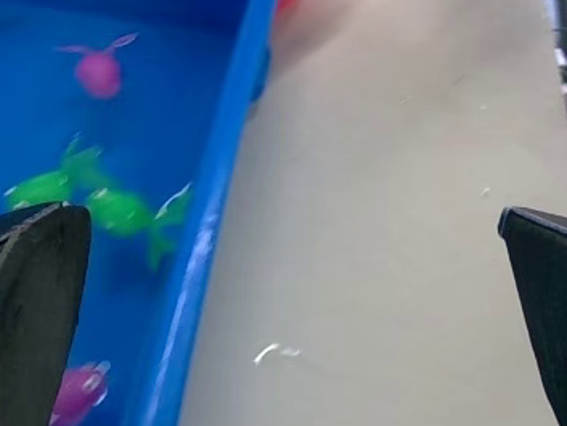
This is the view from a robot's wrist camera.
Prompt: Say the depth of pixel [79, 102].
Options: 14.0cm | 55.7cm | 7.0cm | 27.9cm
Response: 27.9cm

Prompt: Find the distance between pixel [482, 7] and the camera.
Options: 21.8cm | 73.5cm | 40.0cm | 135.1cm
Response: 40.0cm

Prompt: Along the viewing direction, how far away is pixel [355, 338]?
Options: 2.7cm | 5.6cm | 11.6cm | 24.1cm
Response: 24.1cm

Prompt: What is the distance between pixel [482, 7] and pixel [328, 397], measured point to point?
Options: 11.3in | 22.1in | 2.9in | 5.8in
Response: 11.3in

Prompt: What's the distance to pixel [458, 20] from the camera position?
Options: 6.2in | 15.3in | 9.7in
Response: 15.3in

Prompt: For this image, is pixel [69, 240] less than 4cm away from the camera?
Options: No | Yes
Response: No

